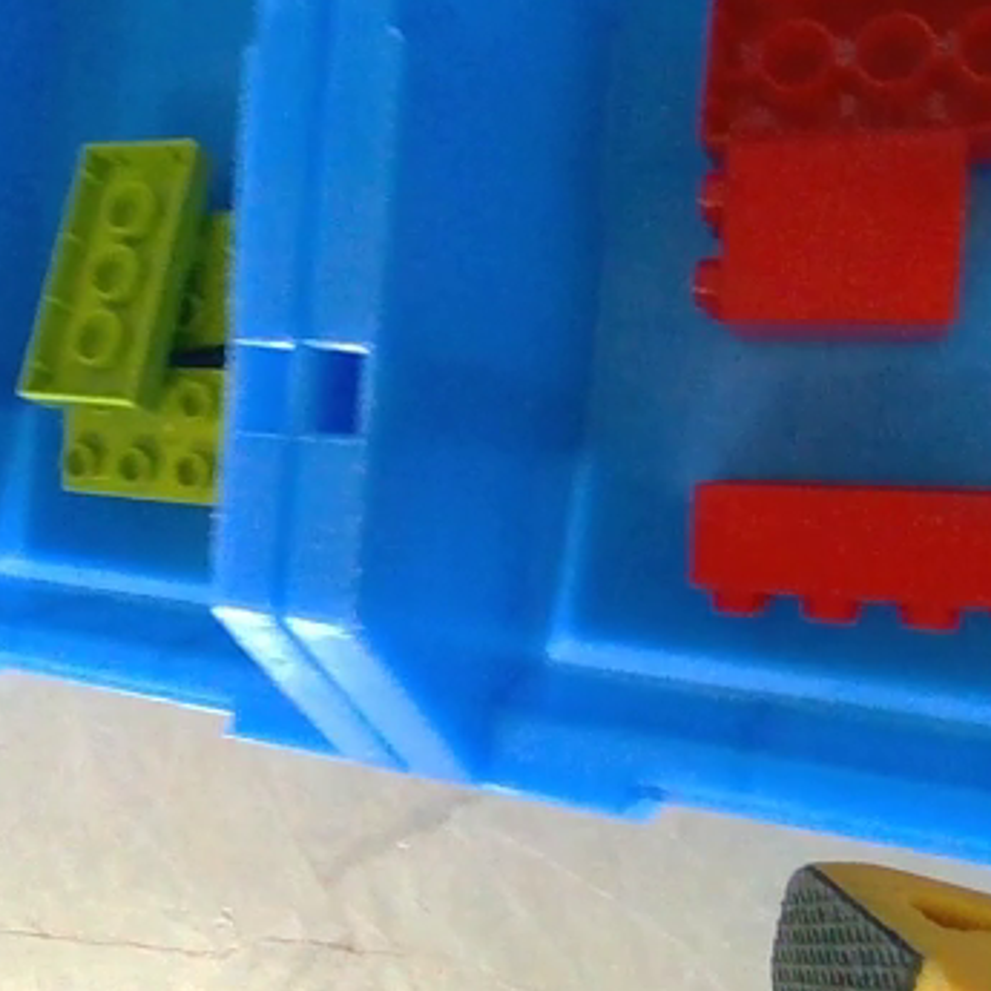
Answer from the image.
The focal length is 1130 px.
From the camera, how far is the red lego @ [940, 552]?
1) 0.187 m 2) 0.096 m

1

From this vantage point, how far off is the green lego @ [122, 259]?
1) 1.533 m 2) 0.472 m 3) 0.262 m 4) 0.851 m

3

How long is the green lego @ [122, 259] in actual size?
1) 0.030 m 2) 0.064 m

2

In this picture, how far from the camera is the blue tray @ [486, 389]?
1) 0.186 m 2) 0.088 m

1

